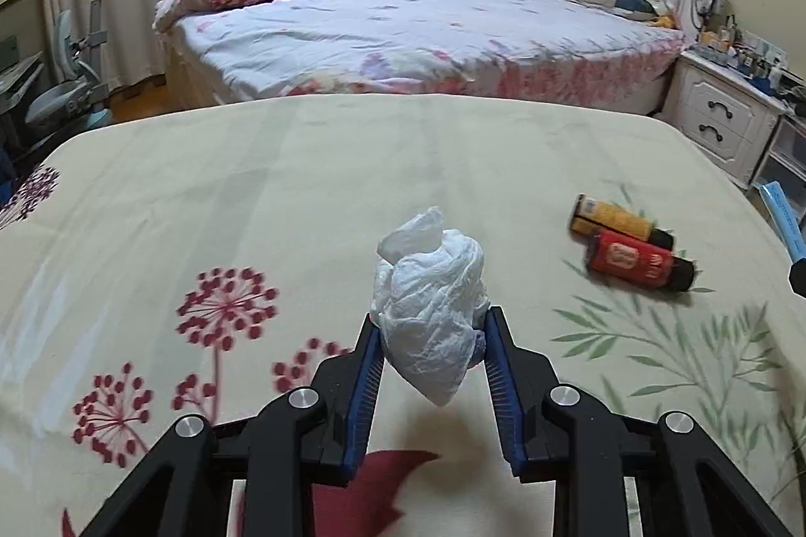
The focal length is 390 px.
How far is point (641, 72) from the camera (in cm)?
107.2
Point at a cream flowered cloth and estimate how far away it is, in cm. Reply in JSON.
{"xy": [276, 208], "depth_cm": 23.4}
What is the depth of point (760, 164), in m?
1.223
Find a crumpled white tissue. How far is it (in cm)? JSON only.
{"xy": [432, 302], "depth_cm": 9.7}
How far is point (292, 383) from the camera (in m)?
0.150
